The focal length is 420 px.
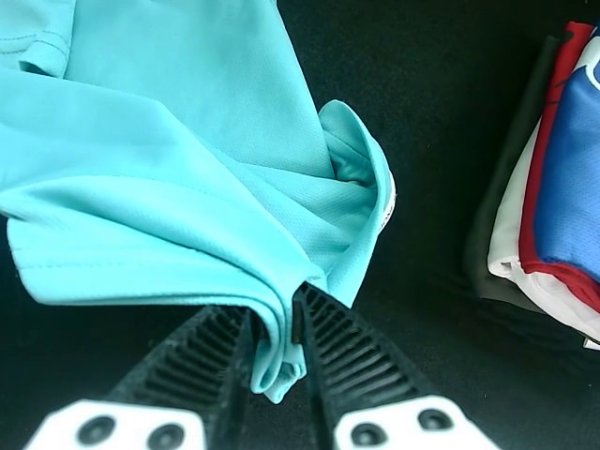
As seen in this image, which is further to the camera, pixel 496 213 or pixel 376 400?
pixel 496 213

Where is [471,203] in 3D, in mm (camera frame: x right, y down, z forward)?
(104, -8, 253)

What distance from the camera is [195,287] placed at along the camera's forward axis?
120 millimetres

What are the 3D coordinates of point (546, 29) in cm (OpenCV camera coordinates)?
(15.6, -11.7, 26.5)

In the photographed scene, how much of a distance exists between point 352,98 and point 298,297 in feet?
0.510

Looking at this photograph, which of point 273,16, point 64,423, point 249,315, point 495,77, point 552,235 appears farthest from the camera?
point 495,77

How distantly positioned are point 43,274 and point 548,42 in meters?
0.288

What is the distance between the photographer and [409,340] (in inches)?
9.64

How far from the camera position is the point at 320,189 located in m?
0.192

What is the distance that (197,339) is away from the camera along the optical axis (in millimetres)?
100

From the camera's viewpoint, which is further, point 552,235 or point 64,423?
point 552,235

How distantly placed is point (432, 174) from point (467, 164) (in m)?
0.023

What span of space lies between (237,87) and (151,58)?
0.140ft

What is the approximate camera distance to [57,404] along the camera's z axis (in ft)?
0.707

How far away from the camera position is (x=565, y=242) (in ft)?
0.509

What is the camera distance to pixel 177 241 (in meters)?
0.128

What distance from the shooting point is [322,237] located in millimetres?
182

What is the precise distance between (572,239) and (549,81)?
0.371ft

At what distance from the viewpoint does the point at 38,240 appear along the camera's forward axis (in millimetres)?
124

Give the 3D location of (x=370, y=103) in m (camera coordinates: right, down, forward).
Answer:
(0.044, -0.066, 0.245)

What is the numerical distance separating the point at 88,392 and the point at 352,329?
175 millimetres

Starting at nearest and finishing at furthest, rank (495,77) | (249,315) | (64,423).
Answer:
(64,423)
(249,315)
(495,77)

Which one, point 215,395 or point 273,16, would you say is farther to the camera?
point 273,16
